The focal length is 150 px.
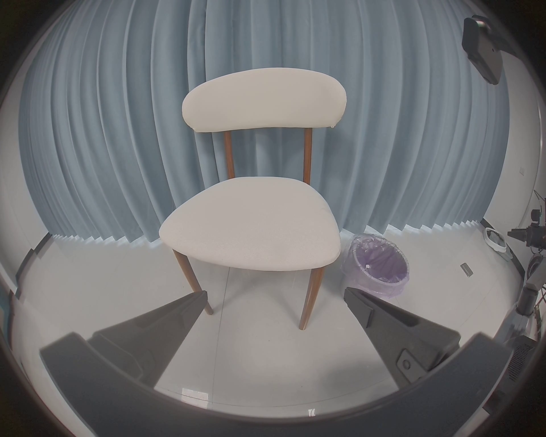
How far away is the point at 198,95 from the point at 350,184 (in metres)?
0.675

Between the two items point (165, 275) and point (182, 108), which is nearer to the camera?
point (182, 108)

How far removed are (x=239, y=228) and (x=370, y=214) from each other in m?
0.753

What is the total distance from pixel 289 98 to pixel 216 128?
24.2 cm

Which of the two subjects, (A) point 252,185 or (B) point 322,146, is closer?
(A) point 252,185

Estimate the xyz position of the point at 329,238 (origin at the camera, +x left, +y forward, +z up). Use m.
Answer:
(-0.105, 0.260, -0.036)

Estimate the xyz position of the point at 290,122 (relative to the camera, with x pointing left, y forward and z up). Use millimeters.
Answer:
(-51, 383, 284)

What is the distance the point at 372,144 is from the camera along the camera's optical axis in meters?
0.561

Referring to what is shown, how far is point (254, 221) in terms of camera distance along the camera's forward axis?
30.6 centimetres

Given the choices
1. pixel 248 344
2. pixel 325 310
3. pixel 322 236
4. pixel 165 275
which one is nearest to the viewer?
pixel 322 236

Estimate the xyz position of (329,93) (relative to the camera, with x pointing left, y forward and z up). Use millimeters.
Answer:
(-149, 296, 327)

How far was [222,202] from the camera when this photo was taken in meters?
0.369

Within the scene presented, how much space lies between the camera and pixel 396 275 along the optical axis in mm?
411

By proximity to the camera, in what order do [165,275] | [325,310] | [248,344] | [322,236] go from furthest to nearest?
[165,275], [325,310], [248,344], [322,236]

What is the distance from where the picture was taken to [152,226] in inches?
30.01

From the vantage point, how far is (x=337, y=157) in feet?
1.954

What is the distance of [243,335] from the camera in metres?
0.463

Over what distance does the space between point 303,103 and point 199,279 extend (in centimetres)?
82.4

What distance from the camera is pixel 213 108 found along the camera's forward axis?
0.357 metres

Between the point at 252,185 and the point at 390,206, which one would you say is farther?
the point at 390,206

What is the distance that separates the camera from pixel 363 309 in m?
0.068

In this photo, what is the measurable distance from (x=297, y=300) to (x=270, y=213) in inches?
17.95

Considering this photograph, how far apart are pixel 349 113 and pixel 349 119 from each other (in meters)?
0.024
